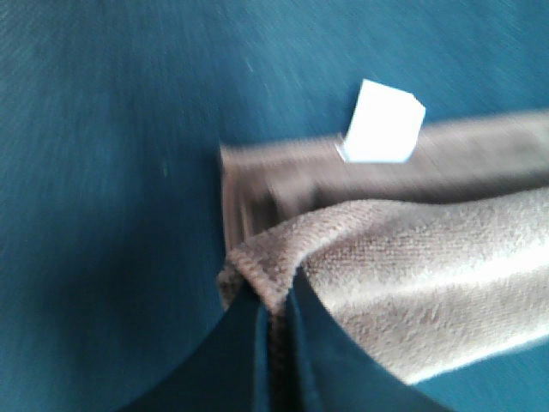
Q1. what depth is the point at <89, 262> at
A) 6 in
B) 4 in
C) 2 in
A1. A) 6 in

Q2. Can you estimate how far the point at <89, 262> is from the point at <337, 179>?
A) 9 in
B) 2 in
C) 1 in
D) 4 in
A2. D) 4 in

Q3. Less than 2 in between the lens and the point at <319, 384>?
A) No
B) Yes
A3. A) No

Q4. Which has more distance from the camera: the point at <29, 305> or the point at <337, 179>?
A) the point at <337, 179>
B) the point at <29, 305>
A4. A) the point at <337, 179>

